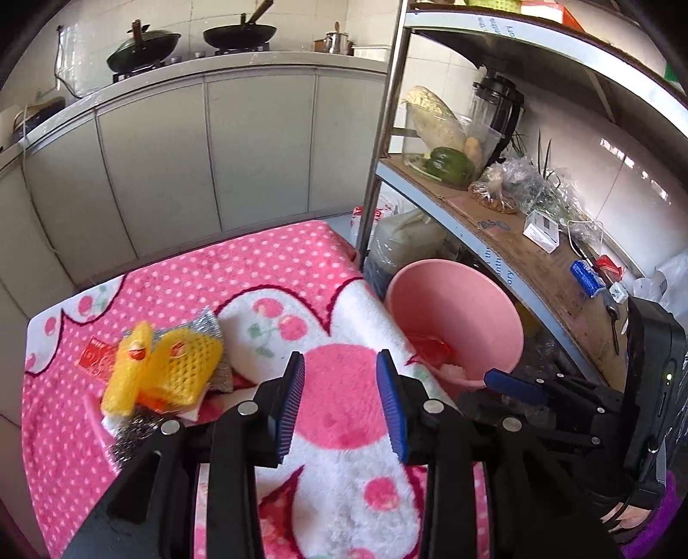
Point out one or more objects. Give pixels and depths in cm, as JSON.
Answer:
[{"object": "pink towel", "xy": [275, 275], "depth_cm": 31.5}, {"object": "metal shelf", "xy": [508, 254], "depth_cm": 36.7}]

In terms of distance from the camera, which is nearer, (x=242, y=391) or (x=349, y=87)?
(x=242, y=391)

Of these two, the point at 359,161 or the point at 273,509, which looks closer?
the point at 273,509

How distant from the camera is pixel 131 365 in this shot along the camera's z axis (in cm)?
14.4

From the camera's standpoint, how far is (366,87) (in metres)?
0.82

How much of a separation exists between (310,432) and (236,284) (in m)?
0.19

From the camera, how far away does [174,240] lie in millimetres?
914

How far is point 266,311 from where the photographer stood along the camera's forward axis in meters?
0.28

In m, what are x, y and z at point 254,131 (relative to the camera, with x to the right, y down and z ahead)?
(-0.311, -0.571, 0.783)

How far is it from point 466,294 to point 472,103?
0.52 metres

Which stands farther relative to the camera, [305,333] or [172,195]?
[172,195]

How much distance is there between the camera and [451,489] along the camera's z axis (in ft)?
0.15

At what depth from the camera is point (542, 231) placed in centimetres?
37.0

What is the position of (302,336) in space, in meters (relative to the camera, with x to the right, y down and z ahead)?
(-0.041, 0.045, 0.267)

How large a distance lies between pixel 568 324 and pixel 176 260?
0.56 metres

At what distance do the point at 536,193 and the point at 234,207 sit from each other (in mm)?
1018

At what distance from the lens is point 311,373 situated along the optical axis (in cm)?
24.1

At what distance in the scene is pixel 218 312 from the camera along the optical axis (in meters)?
0.27
